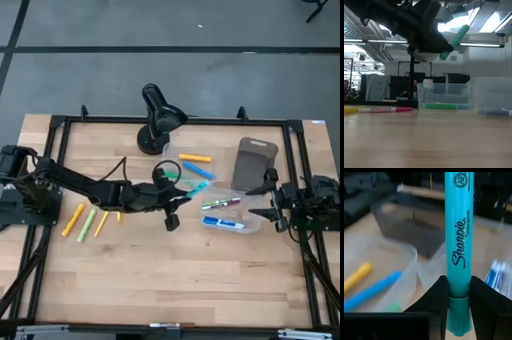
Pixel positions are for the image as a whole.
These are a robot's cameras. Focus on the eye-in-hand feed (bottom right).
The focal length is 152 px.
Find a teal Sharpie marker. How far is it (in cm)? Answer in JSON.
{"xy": [459, 241], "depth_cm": 8.8}
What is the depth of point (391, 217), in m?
0.321
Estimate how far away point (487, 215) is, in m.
0.456
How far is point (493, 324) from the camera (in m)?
0.060
